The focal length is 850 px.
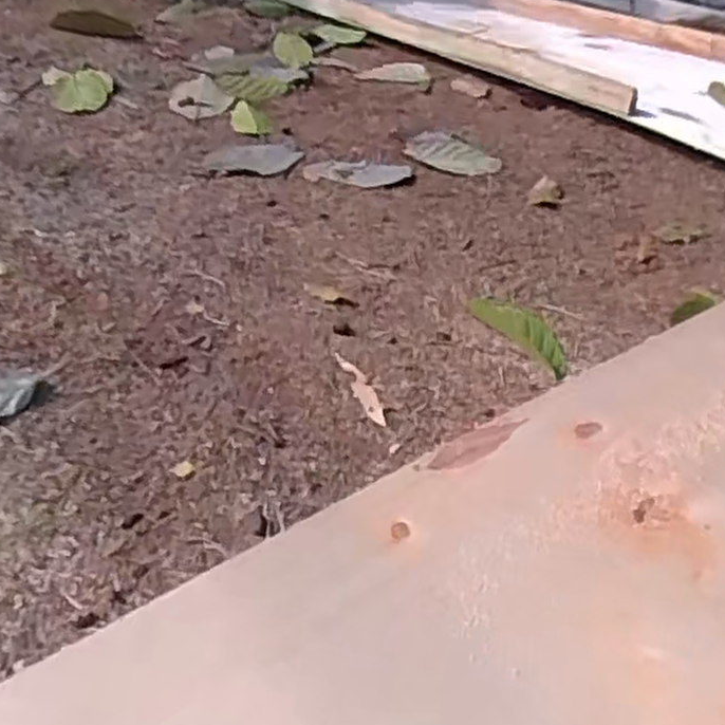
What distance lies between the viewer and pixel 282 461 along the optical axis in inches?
34.48

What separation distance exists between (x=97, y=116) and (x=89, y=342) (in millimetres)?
689

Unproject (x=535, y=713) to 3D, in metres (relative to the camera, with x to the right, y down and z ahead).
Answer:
(0.124, 0.251, 0.611)

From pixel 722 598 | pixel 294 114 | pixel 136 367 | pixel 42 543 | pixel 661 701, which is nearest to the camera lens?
pixel 661 701

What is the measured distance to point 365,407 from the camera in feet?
3.130

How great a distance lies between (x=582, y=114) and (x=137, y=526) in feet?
4.373

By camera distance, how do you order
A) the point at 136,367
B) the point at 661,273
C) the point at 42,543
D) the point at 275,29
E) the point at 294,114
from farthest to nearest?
the point at 275,29
the point at 294,114
the point at 661,273
the point at 136,367
the point at 42,543

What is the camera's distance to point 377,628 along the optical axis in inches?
25.78

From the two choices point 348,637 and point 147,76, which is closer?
point 348,637

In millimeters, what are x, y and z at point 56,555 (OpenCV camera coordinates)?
(-270, 170, 762)

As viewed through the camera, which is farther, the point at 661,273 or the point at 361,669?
the point at 661,273

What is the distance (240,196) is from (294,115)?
0.335 m

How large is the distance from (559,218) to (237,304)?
581mm

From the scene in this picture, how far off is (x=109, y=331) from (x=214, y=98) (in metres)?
0.762

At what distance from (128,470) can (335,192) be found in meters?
0.671

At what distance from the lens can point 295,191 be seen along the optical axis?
53.80 inches

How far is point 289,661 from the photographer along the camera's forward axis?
63.0 cm

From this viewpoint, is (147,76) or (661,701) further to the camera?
(147,76)

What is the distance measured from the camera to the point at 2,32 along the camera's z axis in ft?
5.884

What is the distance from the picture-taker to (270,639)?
0.639m

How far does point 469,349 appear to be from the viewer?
3.447ft

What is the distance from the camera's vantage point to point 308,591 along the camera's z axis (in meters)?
0.670

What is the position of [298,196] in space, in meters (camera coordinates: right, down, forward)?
(-0.102, -0.268, 1.357)
